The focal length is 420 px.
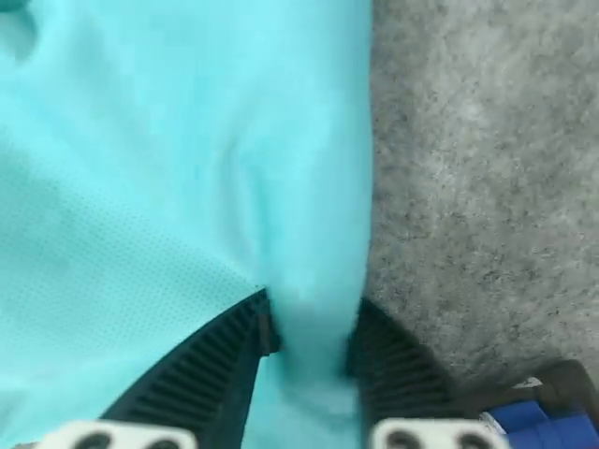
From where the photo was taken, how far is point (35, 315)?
0.431 ft

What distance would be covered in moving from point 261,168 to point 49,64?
61mm

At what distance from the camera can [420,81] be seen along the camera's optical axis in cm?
13.3

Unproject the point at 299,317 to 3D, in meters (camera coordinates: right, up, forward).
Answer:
(-0.003, -0.027, 0.122)

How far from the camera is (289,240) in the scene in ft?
0.389

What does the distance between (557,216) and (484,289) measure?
0.037 m

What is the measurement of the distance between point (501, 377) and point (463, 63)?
0.125 meters

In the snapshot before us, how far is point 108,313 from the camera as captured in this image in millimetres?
133

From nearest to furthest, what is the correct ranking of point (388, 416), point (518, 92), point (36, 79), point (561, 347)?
1. point (388, 416)
2. point (36, 79)
3. point (518, 92)
4. point (561, 347)

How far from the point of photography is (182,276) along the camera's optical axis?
0.428ft

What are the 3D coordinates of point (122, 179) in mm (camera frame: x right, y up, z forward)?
(-54, 13, 122)

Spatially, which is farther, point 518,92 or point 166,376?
point 518,92

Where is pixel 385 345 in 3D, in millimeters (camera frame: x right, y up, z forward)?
(19, -30, 103)

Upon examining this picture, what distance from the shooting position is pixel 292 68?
110 millimetres

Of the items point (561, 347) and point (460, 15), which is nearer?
point (460, 15)

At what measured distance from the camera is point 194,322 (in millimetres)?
134

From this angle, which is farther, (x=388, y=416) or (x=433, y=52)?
(x=433, y=52)

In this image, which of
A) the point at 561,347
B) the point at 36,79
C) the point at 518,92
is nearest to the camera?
the point at 36,79

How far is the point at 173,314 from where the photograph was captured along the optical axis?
0.134 metres

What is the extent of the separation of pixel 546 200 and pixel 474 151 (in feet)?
0.114

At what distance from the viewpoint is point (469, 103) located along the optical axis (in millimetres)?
137

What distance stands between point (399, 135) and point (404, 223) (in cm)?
3.1

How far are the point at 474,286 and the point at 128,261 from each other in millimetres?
121
